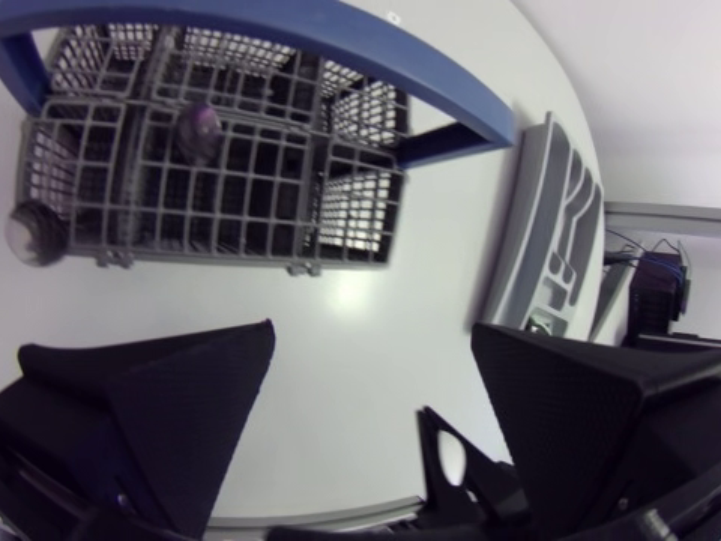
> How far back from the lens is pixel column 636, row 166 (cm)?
roughly 79 centimetres
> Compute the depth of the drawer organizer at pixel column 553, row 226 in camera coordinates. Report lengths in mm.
roughly 465 millimetres
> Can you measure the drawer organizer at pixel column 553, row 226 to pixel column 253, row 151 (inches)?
roughly 19 inches
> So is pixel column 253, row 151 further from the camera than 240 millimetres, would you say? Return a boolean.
false
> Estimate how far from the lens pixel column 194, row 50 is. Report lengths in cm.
roughly 13 centimetres
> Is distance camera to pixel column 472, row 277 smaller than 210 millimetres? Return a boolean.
false
